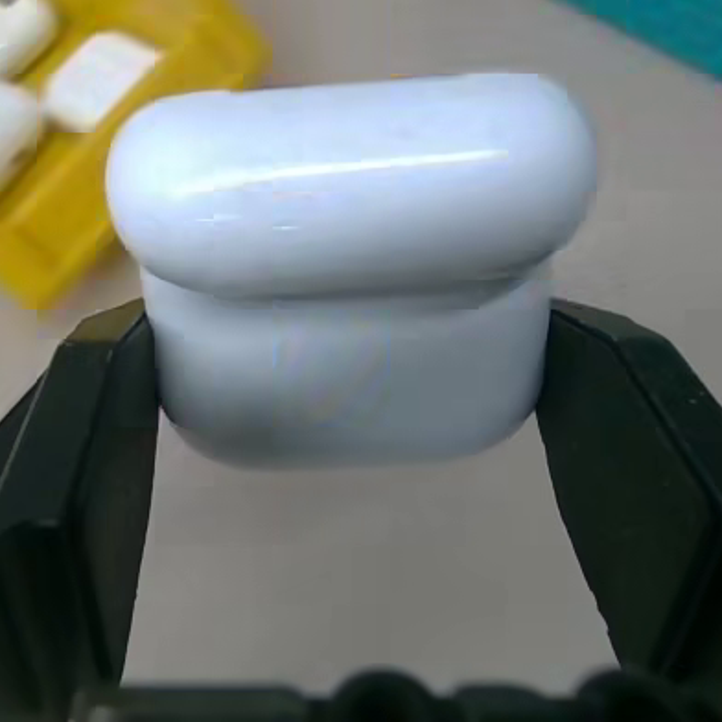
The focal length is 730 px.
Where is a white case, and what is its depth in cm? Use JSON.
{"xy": [350, 269], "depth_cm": 7.4}
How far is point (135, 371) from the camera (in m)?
0.082
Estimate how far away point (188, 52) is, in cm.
22.3
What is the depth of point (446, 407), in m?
0.086
